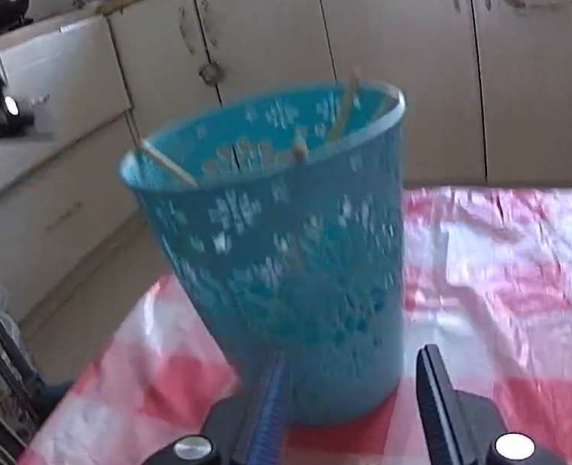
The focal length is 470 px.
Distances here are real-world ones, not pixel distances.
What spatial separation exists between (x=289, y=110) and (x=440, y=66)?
0.92m

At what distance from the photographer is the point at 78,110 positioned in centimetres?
126.8

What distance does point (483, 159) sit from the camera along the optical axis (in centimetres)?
112.2

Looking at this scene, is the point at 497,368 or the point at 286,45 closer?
the point at 497,368

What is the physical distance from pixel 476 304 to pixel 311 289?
159mm

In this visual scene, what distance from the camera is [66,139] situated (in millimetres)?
1241

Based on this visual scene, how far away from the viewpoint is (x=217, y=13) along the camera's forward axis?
1.19 m

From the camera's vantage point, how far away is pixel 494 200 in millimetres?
395

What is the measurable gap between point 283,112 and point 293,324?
130 millimetres

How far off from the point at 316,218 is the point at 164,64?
4.385ft

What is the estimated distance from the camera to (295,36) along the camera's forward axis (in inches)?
45.20

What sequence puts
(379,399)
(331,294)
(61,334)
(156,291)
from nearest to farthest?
1. (331,294)
2. (379,399)
3. (156,291)
4. (61,334)

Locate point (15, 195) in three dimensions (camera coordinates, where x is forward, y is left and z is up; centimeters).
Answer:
(110.3, 73.6, 10.2)

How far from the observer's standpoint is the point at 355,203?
0.18m

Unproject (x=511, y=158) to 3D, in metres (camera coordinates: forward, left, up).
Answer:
(1.089, -0.573, 0.196)

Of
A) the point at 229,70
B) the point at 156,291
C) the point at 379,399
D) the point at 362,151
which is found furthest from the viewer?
the point at 229,70

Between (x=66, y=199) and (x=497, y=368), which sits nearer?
(x=497, y=368)

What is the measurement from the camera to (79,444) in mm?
264

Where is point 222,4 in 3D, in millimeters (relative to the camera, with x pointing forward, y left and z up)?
(1172, 192, 625)

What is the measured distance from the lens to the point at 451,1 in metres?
0.94

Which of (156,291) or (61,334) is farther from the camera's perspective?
(61,334)

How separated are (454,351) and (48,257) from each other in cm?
124.8
